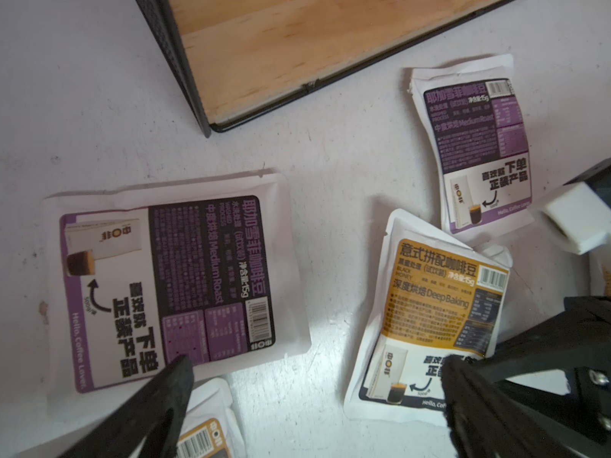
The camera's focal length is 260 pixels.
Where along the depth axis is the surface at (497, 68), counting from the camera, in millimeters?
188 mm.

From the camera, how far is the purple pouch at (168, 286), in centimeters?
13.4 cm.

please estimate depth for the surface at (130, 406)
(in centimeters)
7.1 cm.

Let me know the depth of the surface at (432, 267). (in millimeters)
154 mm.

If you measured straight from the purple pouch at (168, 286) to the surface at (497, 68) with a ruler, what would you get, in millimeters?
263 mm.

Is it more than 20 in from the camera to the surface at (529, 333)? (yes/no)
No.

